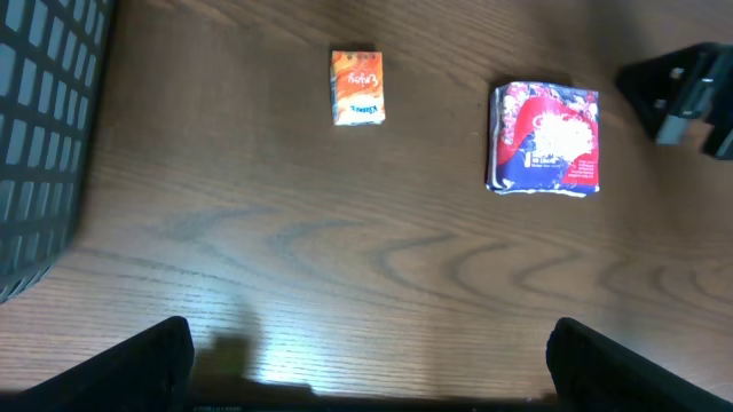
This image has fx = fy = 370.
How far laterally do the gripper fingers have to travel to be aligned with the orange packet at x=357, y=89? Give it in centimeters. Left: 1.1cm.
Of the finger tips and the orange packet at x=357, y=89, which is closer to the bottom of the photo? The finger tips.
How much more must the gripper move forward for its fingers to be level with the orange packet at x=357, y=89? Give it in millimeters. ~333mm.
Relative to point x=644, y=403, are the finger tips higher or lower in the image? Higher.
